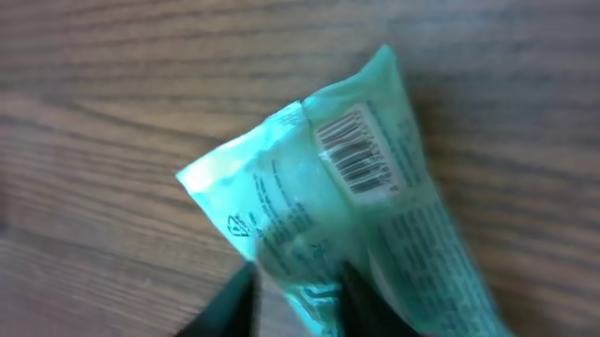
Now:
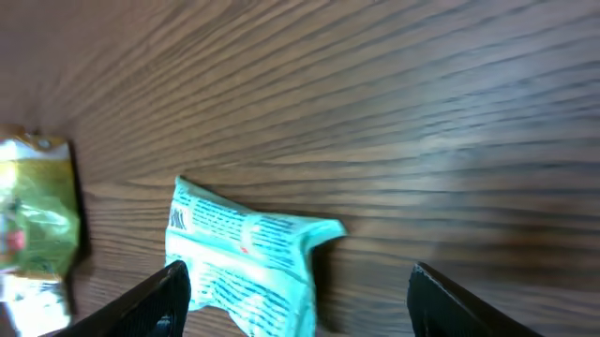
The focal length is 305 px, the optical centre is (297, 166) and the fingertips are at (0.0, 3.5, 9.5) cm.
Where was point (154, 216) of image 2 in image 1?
[132, 174]
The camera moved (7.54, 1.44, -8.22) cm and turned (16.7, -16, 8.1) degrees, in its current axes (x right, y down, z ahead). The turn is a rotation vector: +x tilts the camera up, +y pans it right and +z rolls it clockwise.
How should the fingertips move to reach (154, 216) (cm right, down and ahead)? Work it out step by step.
In image 1: (132, 174)
Lens distortion: small
With the camera's turn undone = (132, 174) rotated by (-16.7, 16, -8.1) degrees = (233, 278)
Disparity in x = 233 − 154 = 79 px
Pixels from centre = 233 − 297 = -64 px
Depth = (focal length × move right − pixels from centre × move ahead) / disparity = (305 × 7.54 − (-64) × (-8.22)) / 79 = (2299.7 − 526.08) / 79 = 1773.62 / 79 = 22.5 cm
Right of the camera = (x − centre x) × depth / focal length = (154 − 297) × 22.5 / 305 = -10.5 cm
Down from the camera = (y − centre y) × depth / focal length = (216 − 166) × 22.5 / 305 = 3.7 cm
Offset = (right, down, depth) − fingertips = (-10.5, 3.7, 22.5) − (0.0, 3.5, 9.5) = (-10.5, 0.2, 13.0) cm
Would the fingertips close on that exact spot? no
